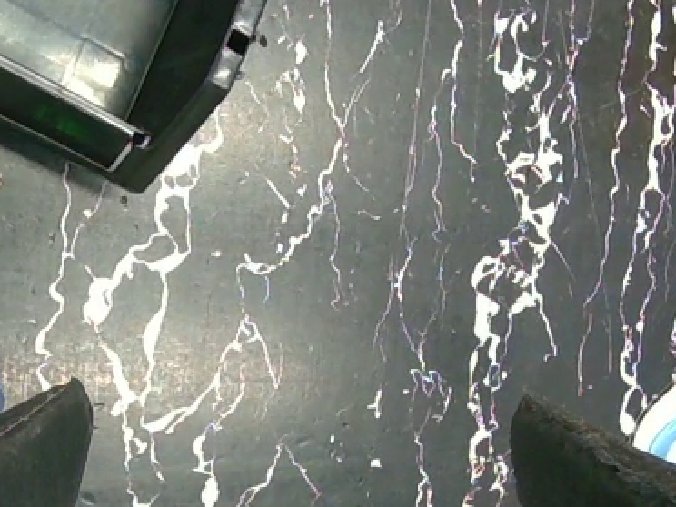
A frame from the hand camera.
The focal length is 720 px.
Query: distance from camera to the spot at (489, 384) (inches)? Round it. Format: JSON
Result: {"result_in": 17}
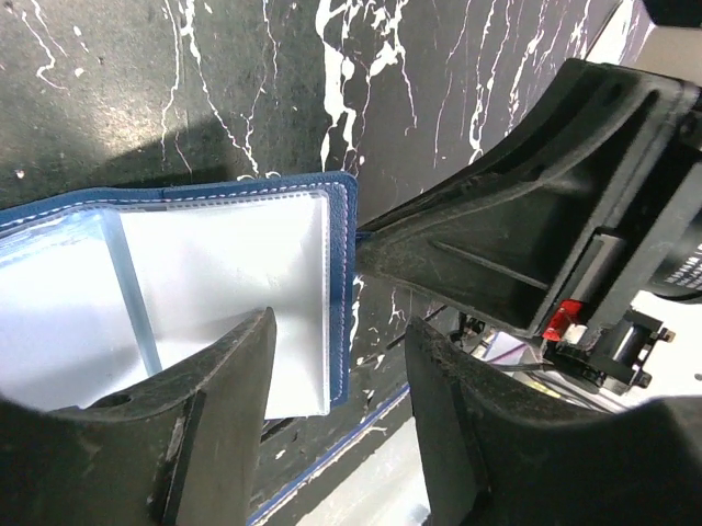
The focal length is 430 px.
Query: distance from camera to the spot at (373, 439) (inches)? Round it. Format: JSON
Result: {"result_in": 15}
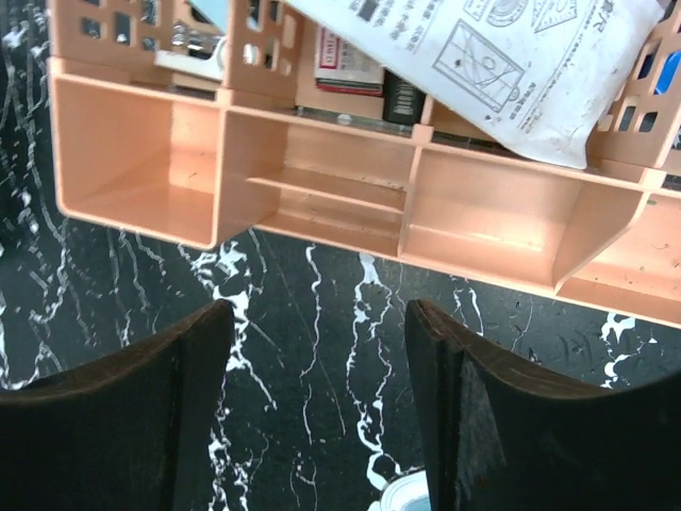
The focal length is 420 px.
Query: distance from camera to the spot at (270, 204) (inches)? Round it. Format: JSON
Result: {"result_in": 10}
